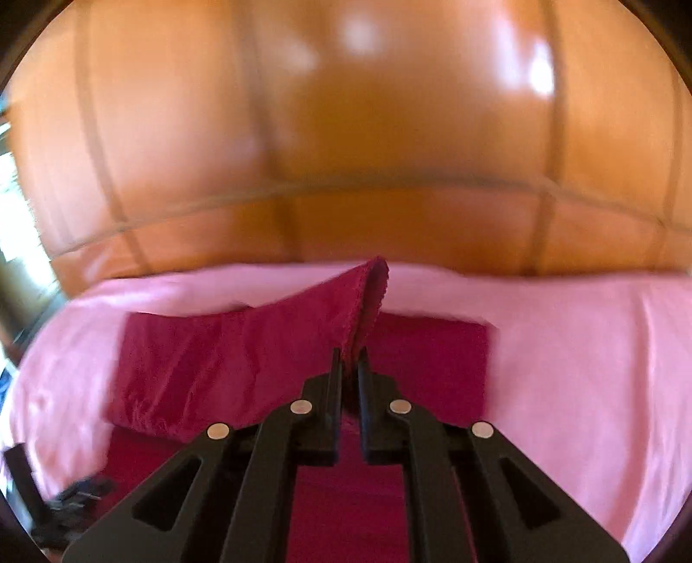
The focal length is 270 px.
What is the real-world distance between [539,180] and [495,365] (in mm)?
278

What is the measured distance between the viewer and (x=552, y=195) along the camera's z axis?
29.8 cm

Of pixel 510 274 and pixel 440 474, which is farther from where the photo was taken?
pixel 510 274

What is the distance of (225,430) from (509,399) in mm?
244

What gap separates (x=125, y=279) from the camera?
477 millimetres

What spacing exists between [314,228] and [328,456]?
374mm

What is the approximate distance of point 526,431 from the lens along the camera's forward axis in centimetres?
17.2

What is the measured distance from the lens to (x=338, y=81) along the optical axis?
0.851 feet

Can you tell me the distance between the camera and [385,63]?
23.6 cm

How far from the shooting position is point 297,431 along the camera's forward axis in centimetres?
6.8

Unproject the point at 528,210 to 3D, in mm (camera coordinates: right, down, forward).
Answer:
(282, -121, 324)

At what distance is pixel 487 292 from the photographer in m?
0.311

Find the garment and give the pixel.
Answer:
[242, 360]

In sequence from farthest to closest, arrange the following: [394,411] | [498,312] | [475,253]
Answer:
1. [475,253]
2. [498,312]
3. [394,411]

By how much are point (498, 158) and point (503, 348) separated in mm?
249

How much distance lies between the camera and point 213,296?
1.253 ft

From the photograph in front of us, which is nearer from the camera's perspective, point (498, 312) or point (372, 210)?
point (498, 312)

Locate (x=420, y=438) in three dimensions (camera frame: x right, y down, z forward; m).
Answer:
(0.020, 0.040, 0.061)
